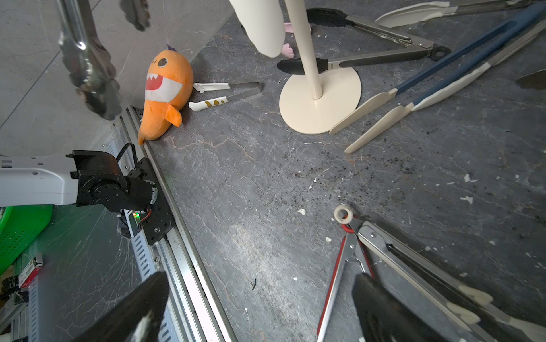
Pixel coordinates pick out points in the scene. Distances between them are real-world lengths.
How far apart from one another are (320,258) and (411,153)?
18.5cm

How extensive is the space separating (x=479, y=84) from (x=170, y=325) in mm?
404

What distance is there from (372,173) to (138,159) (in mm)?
529

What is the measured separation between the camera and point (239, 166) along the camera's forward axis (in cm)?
36.7

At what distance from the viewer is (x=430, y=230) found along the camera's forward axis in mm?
233

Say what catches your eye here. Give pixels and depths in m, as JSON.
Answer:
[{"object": "floor", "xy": [250, 177], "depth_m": 0.352}]

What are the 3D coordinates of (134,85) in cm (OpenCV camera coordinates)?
(-37.8, -23.7, 56.4)

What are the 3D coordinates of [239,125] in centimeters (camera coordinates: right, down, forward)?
(-4.9, -8.7, 39.5)

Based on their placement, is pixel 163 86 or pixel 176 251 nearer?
pixel 176 251

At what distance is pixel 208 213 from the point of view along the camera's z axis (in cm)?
36.8

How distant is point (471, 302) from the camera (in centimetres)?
19.0

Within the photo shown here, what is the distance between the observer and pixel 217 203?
0.37 m

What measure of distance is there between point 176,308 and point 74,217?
66.2 cm

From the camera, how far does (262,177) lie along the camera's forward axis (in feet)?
1.12

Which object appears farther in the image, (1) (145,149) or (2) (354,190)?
(1) (145,149)

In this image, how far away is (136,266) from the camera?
1.304ft

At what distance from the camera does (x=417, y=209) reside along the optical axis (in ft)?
0.80

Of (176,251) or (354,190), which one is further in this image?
(176,251)
